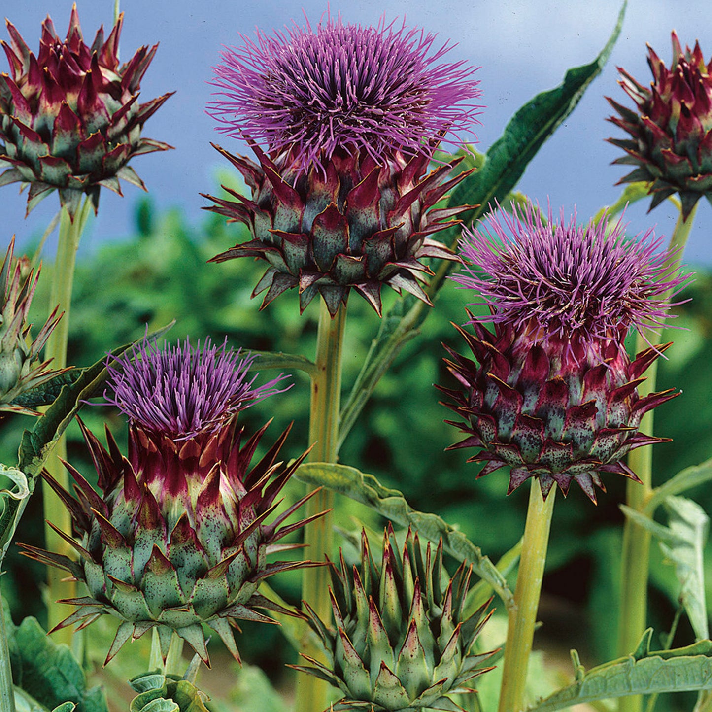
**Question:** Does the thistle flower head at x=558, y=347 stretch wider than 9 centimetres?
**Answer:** No

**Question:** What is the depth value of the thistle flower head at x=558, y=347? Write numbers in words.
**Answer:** Thirty-seven centimetres

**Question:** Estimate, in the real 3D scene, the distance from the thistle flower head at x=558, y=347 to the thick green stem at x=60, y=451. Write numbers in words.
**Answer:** Sixteen centimetres

